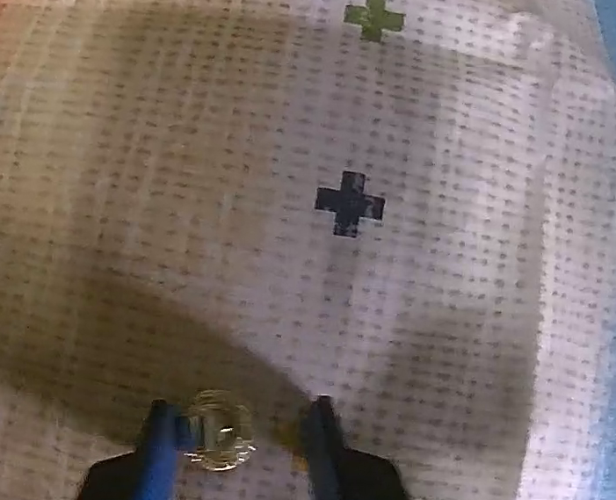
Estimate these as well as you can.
- depth reading for the point at (10,401): 11.1cm
- straight-line distance the point at (10,401) to the point at (164,285): 4.7cm
- range to the point at (164,285): 12.2cm
